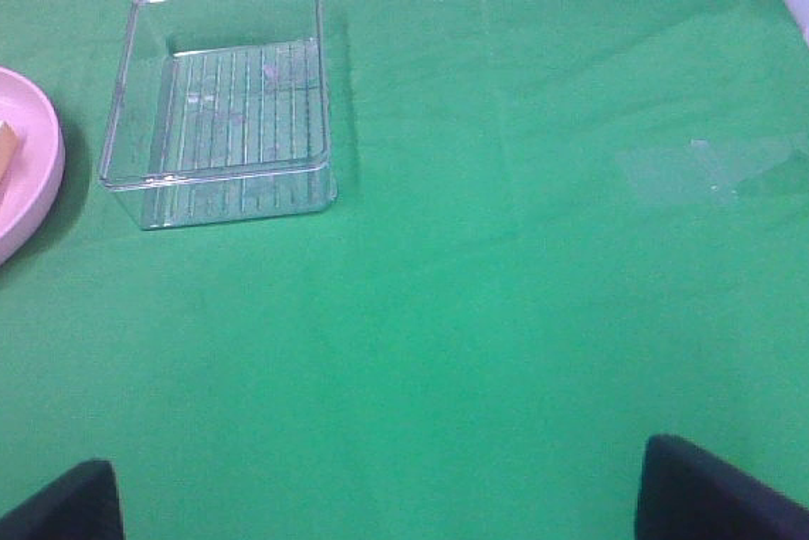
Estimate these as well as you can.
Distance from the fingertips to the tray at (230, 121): 41.2 cm.
